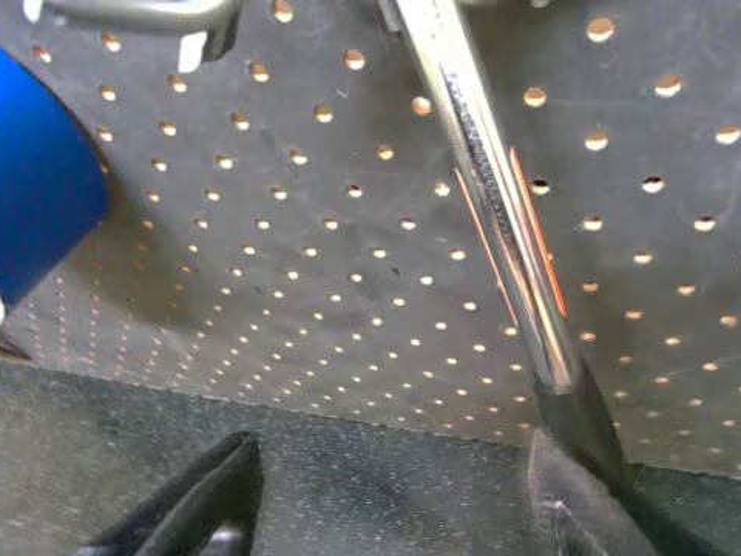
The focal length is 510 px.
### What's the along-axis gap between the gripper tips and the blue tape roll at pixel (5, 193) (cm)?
5.8 cm

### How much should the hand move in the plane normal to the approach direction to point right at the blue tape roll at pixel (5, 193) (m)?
left: 0.108 m, up: 0.030 m

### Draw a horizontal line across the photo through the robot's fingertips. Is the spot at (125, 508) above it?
no

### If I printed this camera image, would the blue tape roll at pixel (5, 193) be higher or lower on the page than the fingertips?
higher

